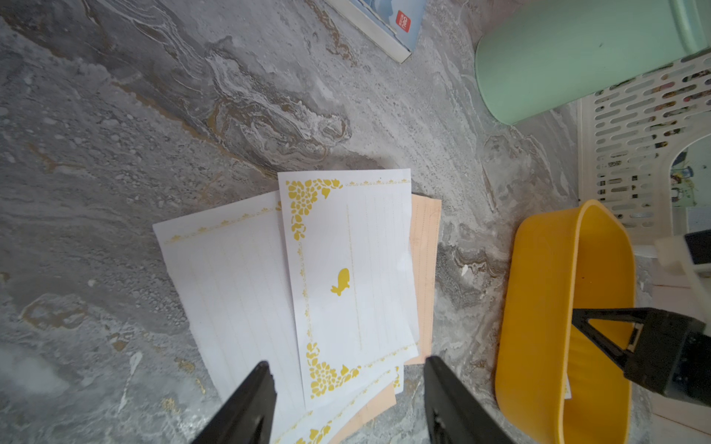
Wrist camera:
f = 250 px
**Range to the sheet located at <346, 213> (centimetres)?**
approx. 17.9 cm

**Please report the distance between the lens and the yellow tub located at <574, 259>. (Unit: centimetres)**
approx. 22.2 cm

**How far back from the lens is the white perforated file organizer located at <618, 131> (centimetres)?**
approx. 35.0 cm

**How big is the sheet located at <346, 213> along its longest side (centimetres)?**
approx. 14.8 cm

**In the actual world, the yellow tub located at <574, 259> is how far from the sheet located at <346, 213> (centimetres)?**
approx. 21.1 cm

